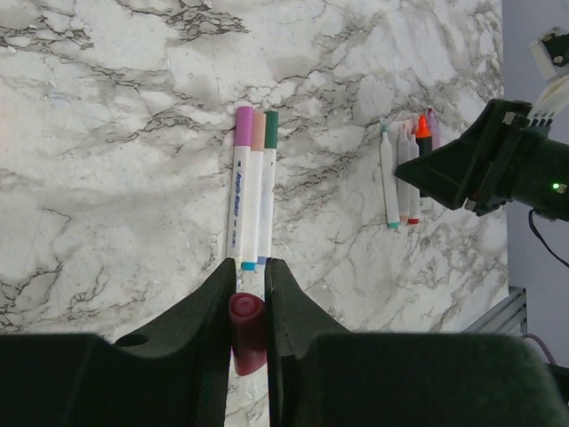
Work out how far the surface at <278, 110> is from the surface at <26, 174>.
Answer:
19.4 cm
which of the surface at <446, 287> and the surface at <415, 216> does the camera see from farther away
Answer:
the surface at <446, 287>
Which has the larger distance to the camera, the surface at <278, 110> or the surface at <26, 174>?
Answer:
the surface at <278, 110>
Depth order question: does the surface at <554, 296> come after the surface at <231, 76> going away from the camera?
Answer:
yes
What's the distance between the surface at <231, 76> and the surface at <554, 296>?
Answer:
71.6 cm
